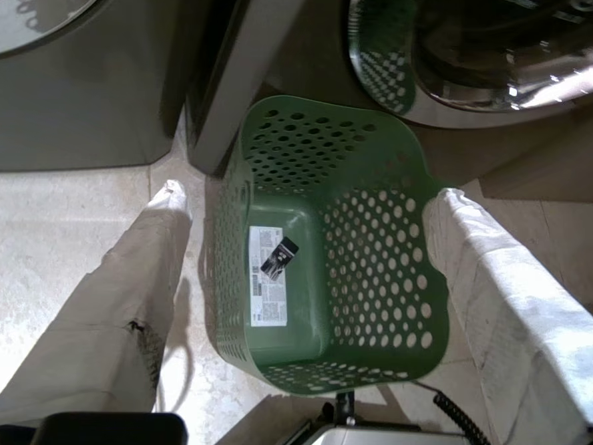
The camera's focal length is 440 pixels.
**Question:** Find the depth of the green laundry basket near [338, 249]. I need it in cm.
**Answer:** About 80.7 centimeters.

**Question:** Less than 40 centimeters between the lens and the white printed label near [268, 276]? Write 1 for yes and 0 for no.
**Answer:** 0

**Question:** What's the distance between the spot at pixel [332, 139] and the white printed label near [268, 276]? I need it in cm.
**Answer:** About 28.7 centimeters.

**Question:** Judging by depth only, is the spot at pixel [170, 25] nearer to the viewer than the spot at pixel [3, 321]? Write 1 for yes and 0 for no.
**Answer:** 1

